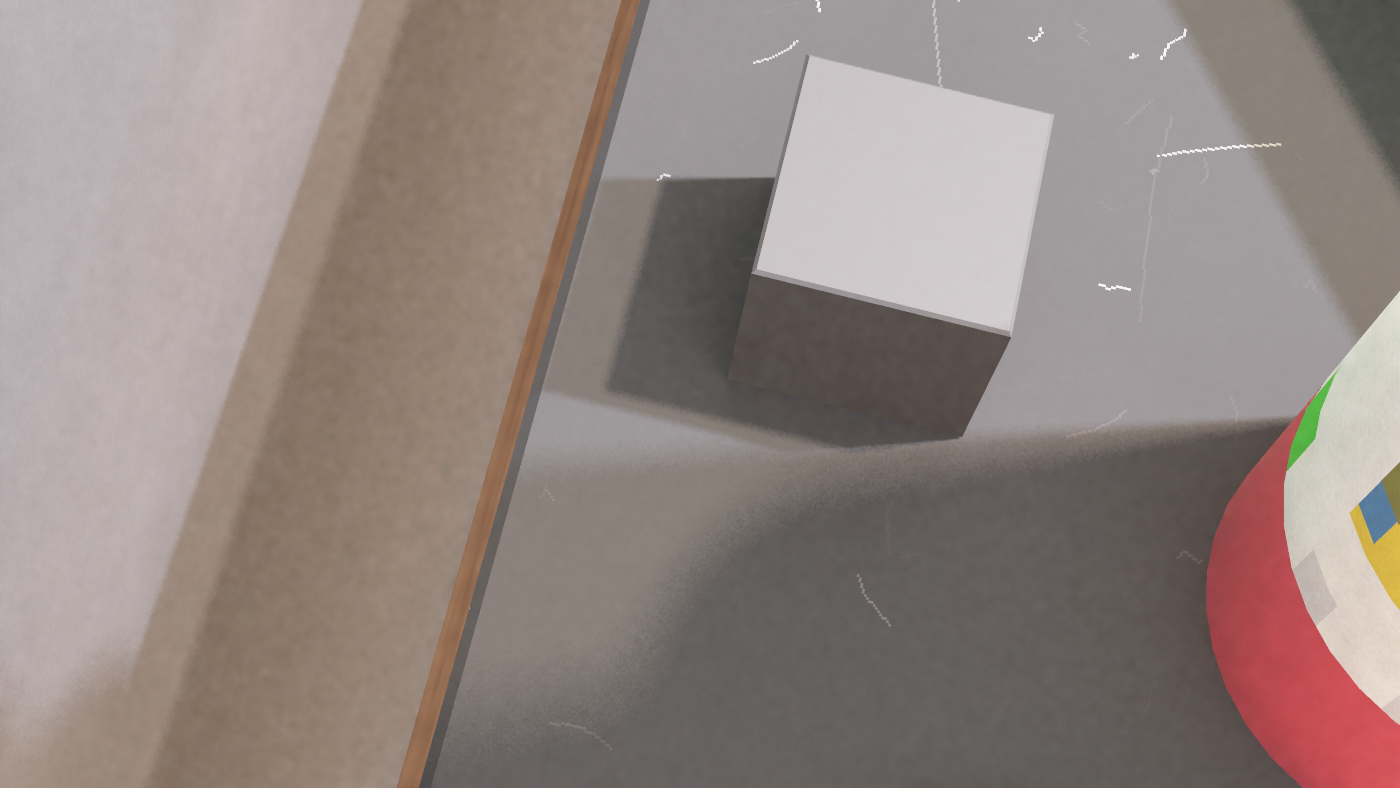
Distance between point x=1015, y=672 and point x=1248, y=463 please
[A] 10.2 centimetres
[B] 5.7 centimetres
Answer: B
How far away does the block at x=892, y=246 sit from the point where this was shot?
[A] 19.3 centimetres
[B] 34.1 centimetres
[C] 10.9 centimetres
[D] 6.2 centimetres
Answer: B
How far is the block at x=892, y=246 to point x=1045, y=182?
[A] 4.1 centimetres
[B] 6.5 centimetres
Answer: B
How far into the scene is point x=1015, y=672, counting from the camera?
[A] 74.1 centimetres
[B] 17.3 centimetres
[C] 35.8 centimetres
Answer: C
